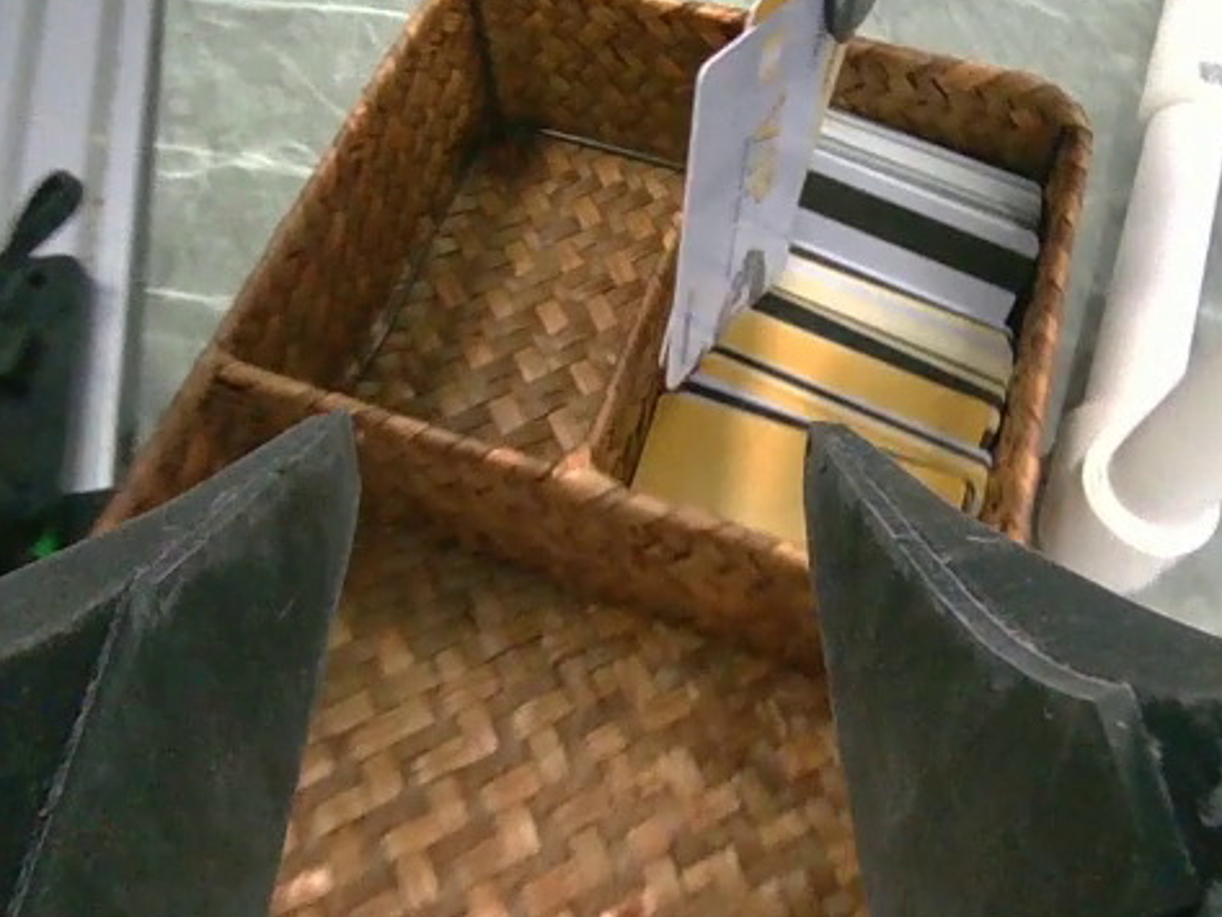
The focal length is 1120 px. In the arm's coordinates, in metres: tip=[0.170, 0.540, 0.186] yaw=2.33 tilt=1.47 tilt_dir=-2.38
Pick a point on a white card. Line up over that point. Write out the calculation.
White card: pixel (768, 78)
Going straight down, the gripper lands at: (609, 749)
Gap right in the picture: about 0.034 m
Gap up in the picture: about 0.094 m
Picture right, in the arm's axes = (cos(yaw), sin(yaw)) = (cos(2.33), sin(2.33)) = (-0.688, 0.725)
Picture up, in the arm's axes = (-sin(yaw), cos(yaw)) = (-0.725, -0.688)
Move = gap right * picture right + gap up * picture up = 0.034 * (-0.688, 0.725) + 0.094 * (-0.725, -0.688) = (-0.092, -0.040) m
Target = tip + move = (0.170, 0.540) + (-0.092, -0.040) = (0.078, 0.500) m
Distance to move = sqrt((-0.092)^2 + (-0.040)^2) = 0.100 m
Lined up to begin with (within 0.02 m)? 0.100 >= 0.02, so no
